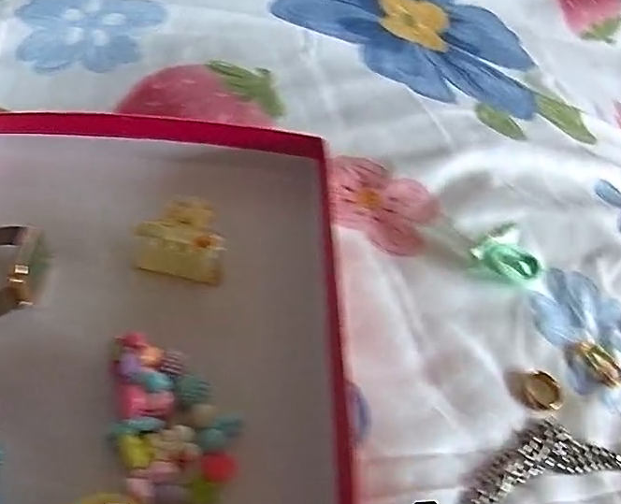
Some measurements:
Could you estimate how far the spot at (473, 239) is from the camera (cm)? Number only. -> 34.6
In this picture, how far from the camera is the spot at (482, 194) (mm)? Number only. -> 378
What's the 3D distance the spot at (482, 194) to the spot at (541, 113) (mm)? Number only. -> 211
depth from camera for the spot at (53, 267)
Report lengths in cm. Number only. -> 25.3
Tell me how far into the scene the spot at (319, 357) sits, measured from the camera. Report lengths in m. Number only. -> 0.243
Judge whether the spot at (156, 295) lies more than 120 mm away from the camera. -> Yes
